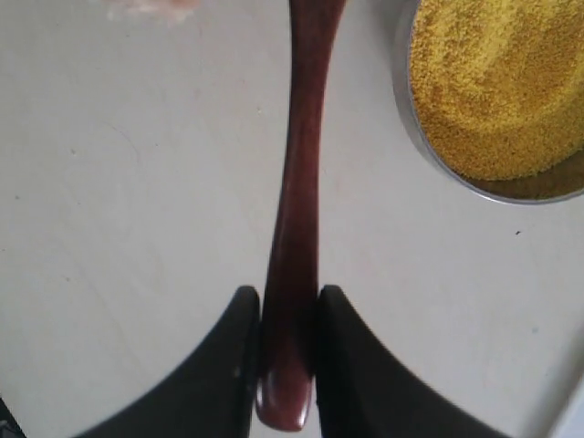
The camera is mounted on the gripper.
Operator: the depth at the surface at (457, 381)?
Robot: Estimated at 13in.
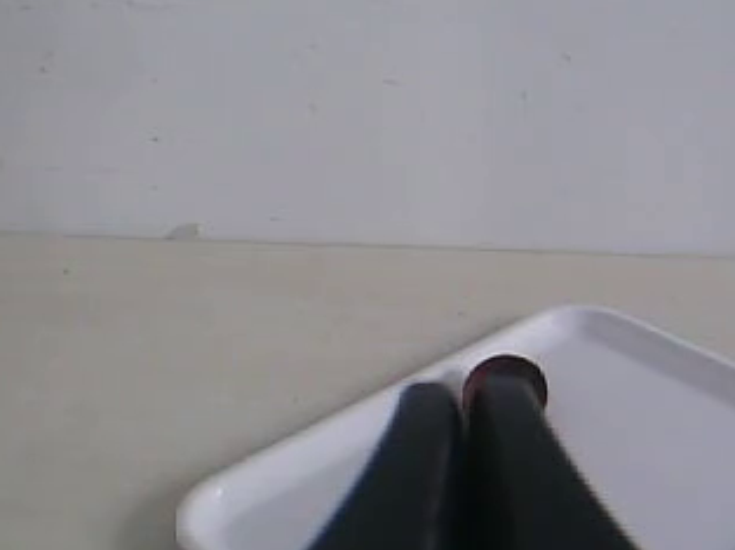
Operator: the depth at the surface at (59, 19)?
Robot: Estimated at 26in.
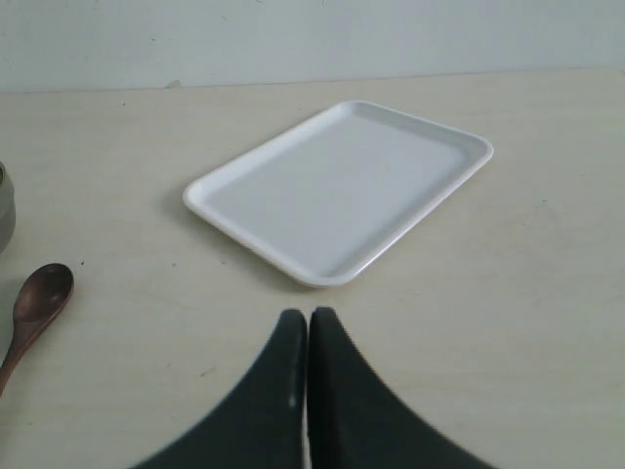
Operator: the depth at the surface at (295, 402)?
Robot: Estimated at 3in.
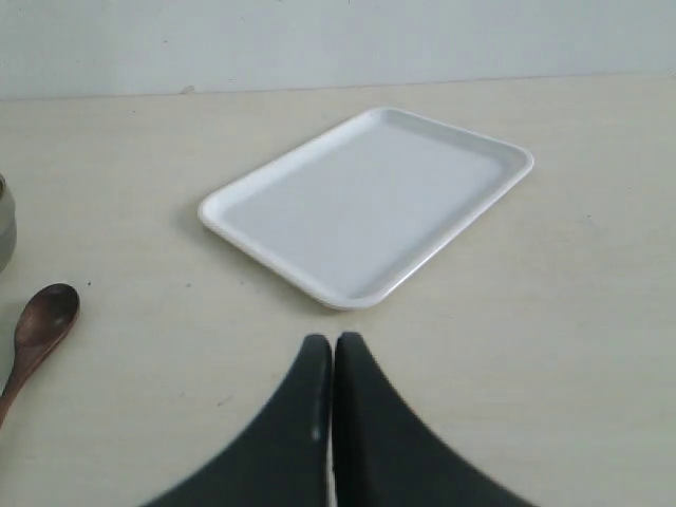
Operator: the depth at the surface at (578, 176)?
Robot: Estimated at 18in.
